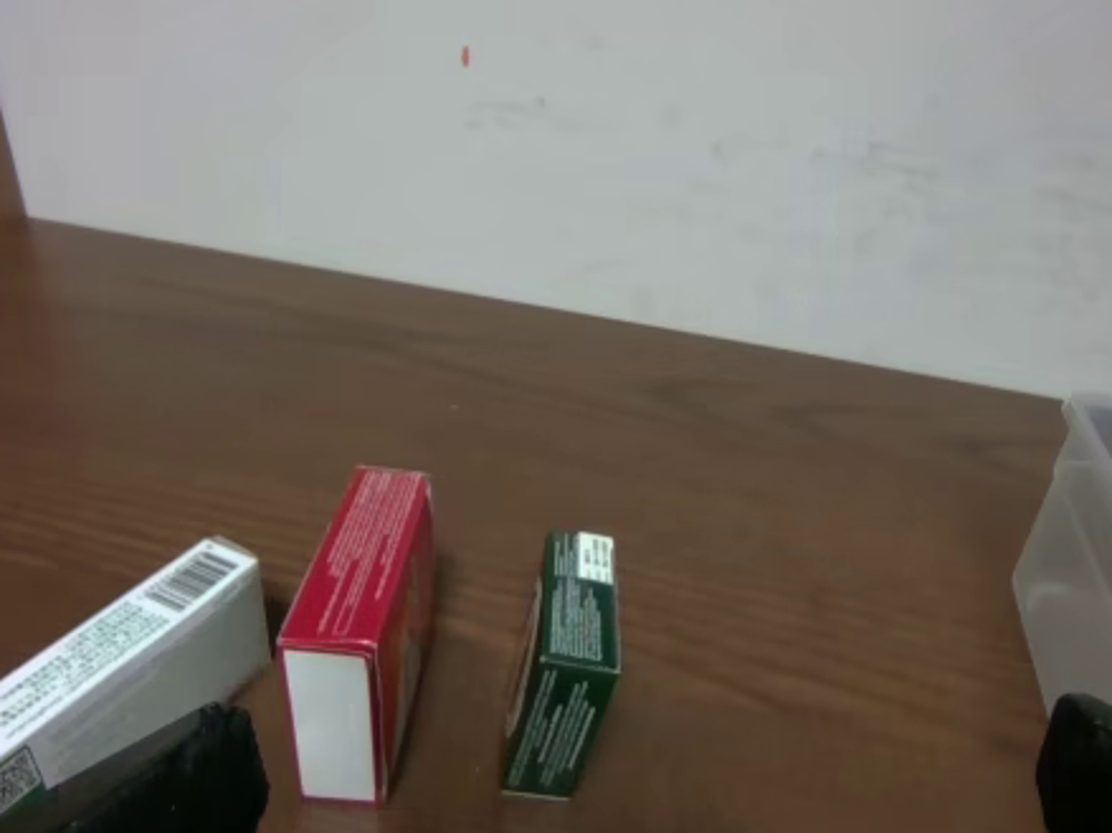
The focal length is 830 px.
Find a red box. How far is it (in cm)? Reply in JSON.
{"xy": [353, 641], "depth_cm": 22.8}
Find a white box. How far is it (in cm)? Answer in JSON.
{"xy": [165, 651], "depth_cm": 25.0}
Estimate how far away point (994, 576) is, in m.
0.414
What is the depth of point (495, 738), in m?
0.292
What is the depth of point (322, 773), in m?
0.255
